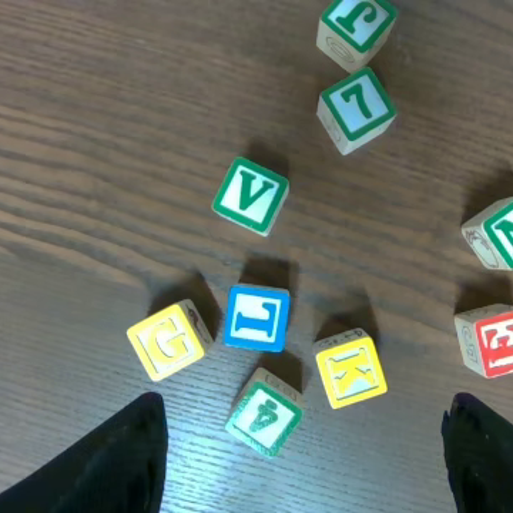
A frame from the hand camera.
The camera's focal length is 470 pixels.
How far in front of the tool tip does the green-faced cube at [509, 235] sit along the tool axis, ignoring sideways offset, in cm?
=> Looks like 14.8 centimeters.
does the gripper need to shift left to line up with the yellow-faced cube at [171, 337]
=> yes
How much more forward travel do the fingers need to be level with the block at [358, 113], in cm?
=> The block at [358, 113] is 17.3 centimeters ahead.
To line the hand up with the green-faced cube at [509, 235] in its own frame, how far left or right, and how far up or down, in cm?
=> The sideways and vertical offset from the gripper's axis to the green-faced cube at [509, 235] is 10.7 centimeters to the right and 2.2 centimeters down.
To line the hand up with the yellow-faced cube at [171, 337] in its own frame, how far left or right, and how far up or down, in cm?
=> Go 6.5 centimeters to the left and 6.6 centimeters down.
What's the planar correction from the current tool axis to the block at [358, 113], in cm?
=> To line the gripper up with the block at [358, 113] in its own frame, it should move 2.9 centimeters to the right and 3.4 centimeters up.
